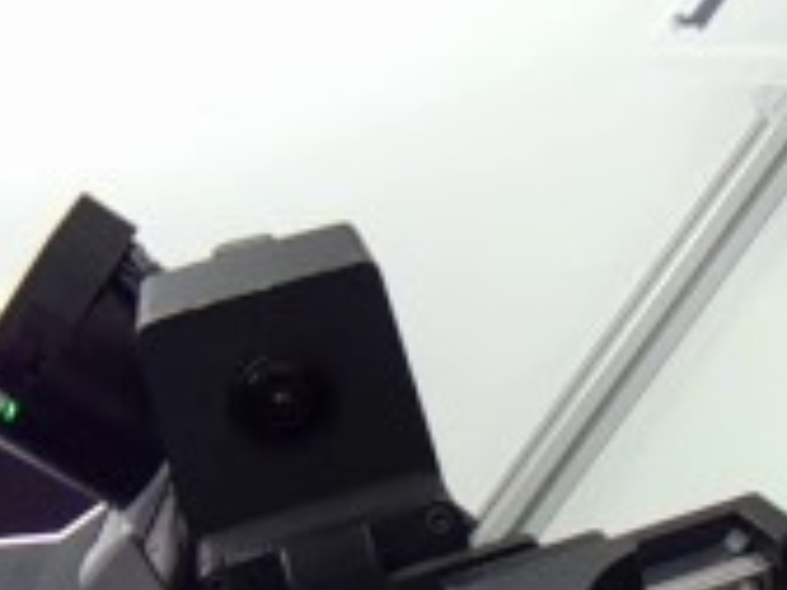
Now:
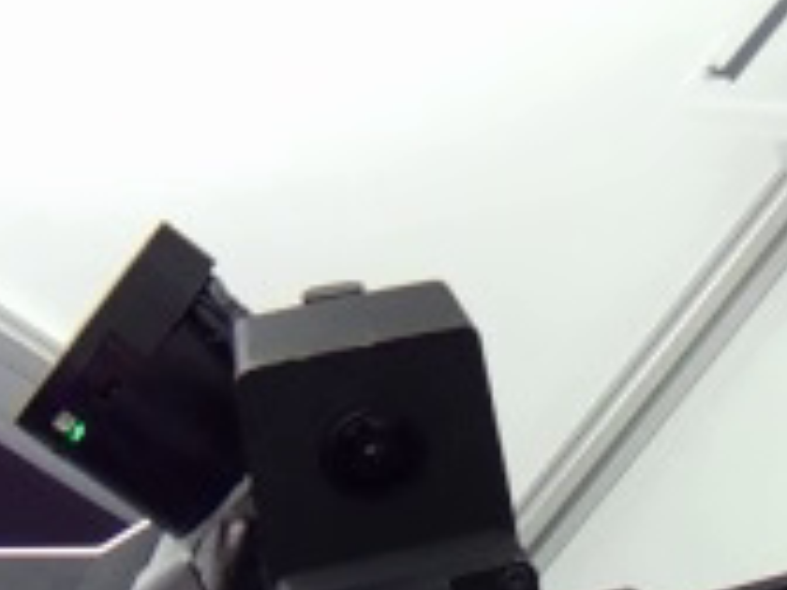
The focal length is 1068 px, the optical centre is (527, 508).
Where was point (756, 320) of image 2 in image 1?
[741, 271]
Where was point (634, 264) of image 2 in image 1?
[614, 220]
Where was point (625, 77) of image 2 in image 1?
[594, 31]
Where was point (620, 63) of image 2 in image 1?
[589, 17]
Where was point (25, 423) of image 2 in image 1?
out of view
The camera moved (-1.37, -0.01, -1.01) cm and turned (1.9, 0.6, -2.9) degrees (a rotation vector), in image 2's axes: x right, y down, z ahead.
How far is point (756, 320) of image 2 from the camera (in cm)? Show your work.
In image 1: (741, 271)
Lens distortion: too large to triangulate
Depth by eye ≈ 76.9 cm
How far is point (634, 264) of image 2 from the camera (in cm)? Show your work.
In image 1: (614, 220)
Lens distortion: too large to triangulate
Depth by eye ≈ 79.4 cm
